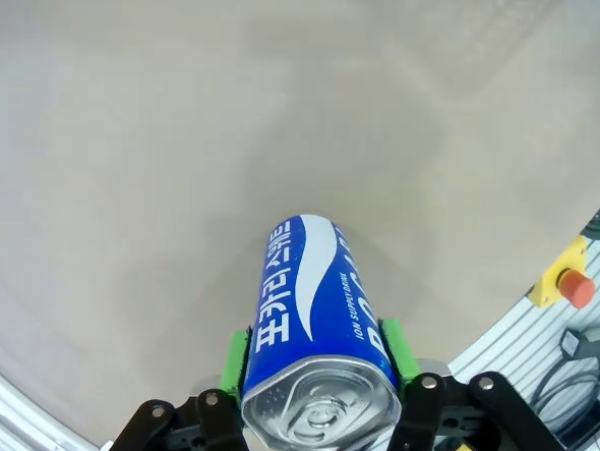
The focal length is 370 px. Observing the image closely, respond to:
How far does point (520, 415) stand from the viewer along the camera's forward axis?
0.257 feet

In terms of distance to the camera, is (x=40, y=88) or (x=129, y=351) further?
(x=129, y=351)

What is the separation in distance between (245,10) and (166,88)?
0.226 feet

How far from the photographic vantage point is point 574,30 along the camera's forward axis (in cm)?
20.2

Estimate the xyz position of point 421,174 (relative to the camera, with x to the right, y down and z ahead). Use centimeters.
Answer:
(8.2, -3.5, 23.7)

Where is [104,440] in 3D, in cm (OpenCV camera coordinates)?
(-21.6, 23.1, 31.3)

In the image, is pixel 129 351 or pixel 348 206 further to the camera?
pixel 129 351

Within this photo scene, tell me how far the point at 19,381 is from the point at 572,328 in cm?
75.6

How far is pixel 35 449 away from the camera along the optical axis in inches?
12.69

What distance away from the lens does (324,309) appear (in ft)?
0.396

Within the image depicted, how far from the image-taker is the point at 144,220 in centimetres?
23.9

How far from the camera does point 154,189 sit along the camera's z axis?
0.763 ft

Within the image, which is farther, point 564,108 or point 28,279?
point 28,279

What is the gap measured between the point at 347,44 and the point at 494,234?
175 mm

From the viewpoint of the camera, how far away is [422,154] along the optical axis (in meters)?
0.233

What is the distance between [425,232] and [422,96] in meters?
0.095

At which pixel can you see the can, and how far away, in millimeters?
(316, 315), 118 millimeters

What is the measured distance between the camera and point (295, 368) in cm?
9.9
